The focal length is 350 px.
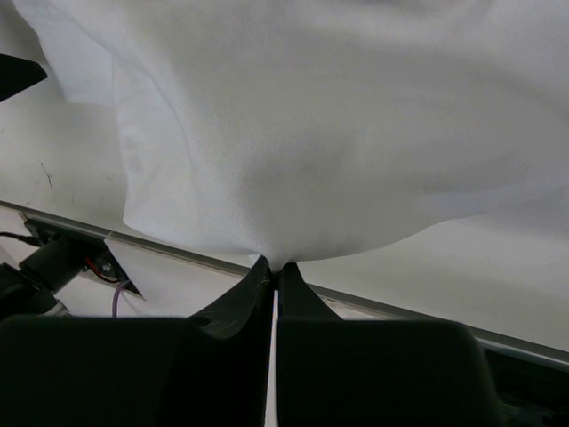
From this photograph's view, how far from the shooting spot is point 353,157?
192 mm

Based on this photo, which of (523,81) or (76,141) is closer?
(523,81)

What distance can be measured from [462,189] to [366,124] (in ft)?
0.208

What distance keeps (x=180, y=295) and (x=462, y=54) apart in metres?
0.406

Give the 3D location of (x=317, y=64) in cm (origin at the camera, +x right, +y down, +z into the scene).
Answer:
(1.3, -7.6, 18.1)

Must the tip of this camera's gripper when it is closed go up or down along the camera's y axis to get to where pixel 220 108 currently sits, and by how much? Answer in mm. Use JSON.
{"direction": "up", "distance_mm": 74}

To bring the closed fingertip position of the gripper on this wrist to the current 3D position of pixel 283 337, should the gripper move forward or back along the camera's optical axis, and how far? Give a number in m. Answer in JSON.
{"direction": "back", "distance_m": 0.116}

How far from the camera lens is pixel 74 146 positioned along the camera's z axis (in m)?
0.352

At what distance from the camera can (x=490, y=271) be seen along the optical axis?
0.223m

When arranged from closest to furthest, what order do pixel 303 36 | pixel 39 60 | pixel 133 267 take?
pixel 303 36 → pixel 39 60 → pixel 133 267

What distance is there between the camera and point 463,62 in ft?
0.516

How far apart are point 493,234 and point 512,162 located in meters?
0.053

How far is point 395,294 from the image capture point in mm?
275

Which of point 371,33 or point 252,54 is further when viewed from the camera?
point 252,54

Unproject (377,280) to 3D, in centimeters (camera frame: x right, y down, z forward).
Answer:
(6.7, 5.5, 27.5)

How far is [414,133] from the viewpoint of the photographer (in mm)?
181

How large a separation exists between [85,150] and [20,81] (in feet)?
0.327

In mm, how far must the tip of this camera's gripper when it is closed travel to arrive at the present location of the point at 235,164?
59

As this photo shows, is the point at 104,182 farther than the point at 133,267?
No

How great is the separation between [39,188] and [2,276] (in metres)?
0.117

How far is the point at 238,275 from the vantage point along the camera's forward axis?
352 millimetres

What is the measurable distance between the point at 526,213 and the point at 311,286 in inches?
7.18

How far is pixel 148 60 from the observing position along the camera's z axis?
0.634ft

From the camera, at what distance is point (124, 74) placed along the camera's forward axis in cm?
21.9

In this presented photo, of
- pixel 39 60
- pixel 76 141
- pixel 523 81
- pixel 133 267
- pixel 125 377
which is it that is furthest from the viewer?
pixel 133 267

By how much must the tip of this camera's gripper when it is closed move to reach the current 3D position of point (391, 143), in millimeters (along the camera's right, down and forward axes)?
(59, -55, 38)

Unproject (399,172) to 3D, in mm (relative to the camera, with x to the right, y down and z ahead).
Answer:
(59, -21, 193)
